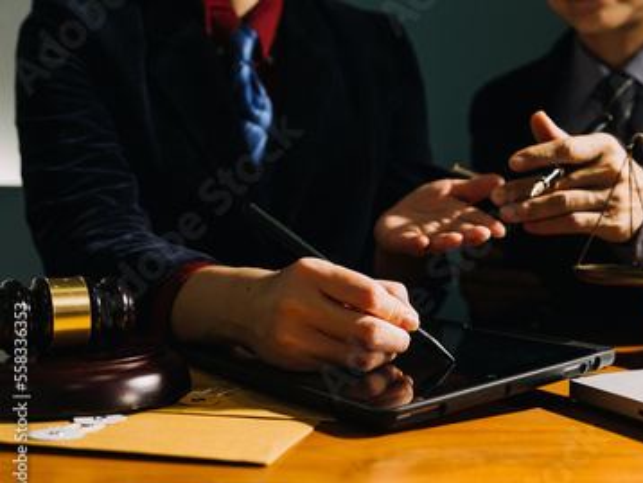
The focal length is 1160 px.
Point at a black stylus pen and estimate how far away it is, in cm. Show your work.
Position in the image: (311, 252)
Opposite edges: (245, 207), (453, 360)
Size in the image = √((453 - 245)² + (360 - 207)²) = 258 px
Real size ≈ 17.6 cm
Depth = focal length × real size / size in the image = 1160 × 17.6 / 258 = 79.1 cm
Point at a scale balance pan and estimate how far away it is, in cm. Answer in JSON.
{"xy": [622, 275], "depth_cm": 81.1}
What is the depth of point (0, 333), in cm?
67.5
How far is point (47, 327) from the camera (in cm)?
67.5
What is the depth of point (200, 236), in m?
1.122
